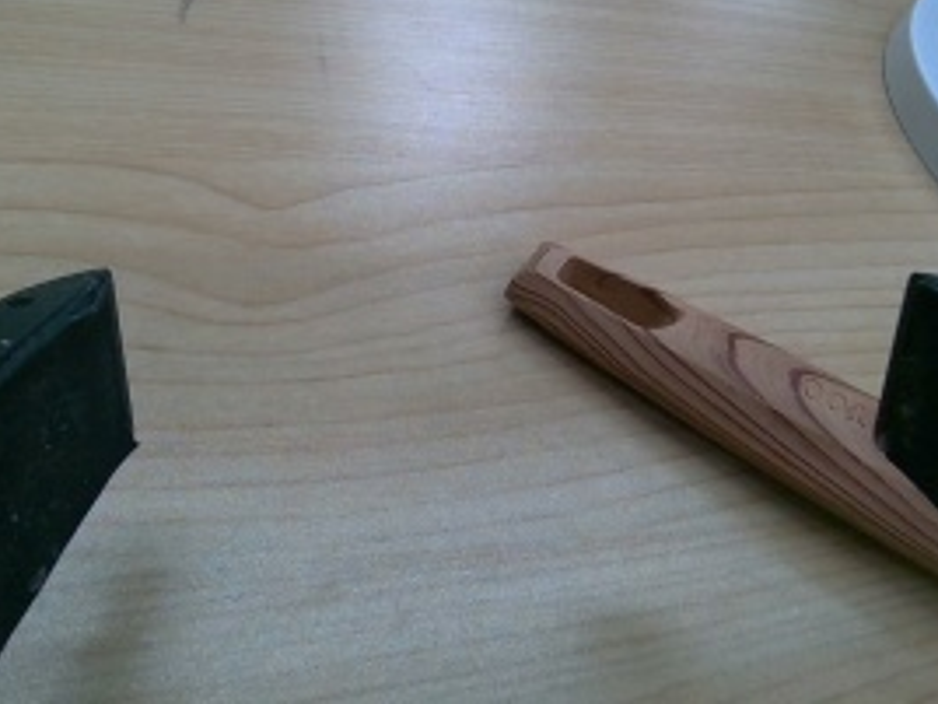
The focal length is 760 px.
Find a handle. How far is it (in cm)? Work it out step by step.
Pixel: (792, 418)
Opposite edges: (787, 486), (847, 387)
Apparent span = sqrt((847 - 787)^2 + (486 - 387)^2) = 116 px
Actual span ≈ 2.0 cm
Distance from the camera = focal length * actual span / apparent span = 760 * 2.0 / 116 = 13.1 cm
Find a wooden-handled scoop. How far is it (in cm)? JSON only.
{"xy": [848, 439], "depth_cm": 12.5}
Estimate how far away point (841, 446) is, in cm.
12.5
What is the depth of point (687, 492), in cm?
13.2
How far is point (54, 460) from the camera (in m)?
0.073
